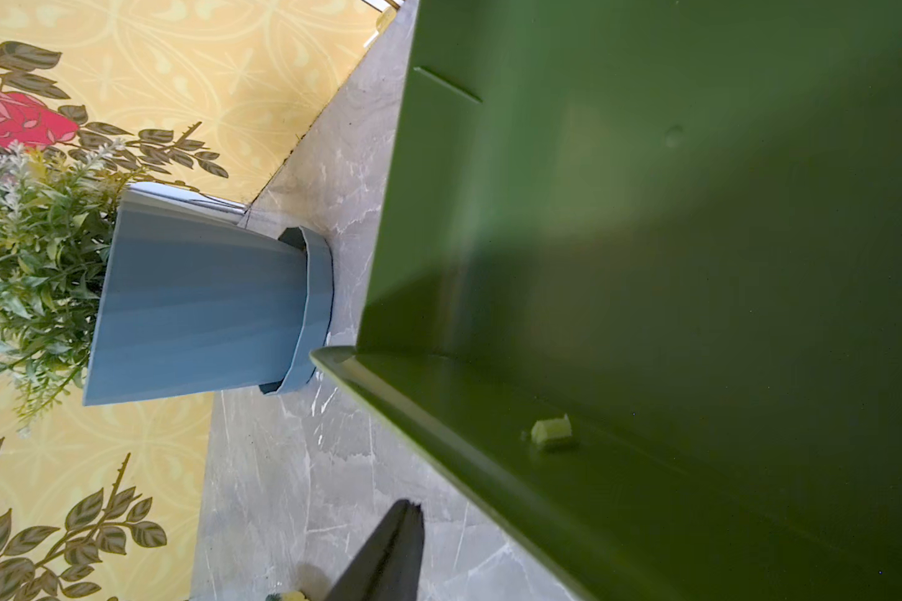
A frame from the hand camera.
What is the fingertip distance to the potted plant at <78, 272>? Answer: About 31.1 cm from the potted plant at <78, 272>.
